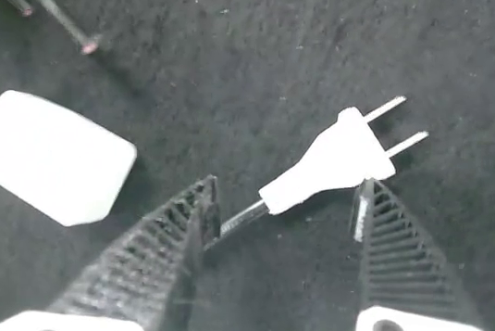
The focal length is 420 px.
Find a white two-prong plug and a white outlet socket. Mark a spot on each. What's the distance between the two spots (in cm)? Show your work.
White two-prong plug: pixel (328, 162), depth ≈ 13.3 cm
White outlet socket: pixel (51, 157), depth ≈ 14.0 cm
Gap in the image plane ≈ 9.1 cm
Depth gap = 14.0 - 13.3 = 0.7 cm
Straight-line distance = √(gap in the image plane² + depth gap²) = √(9.1² + 0.7²) = 9.1 cm
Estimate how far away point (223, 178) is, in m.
0.15
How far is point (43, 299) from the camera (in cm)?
15.7
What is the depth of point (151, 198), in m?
0.15
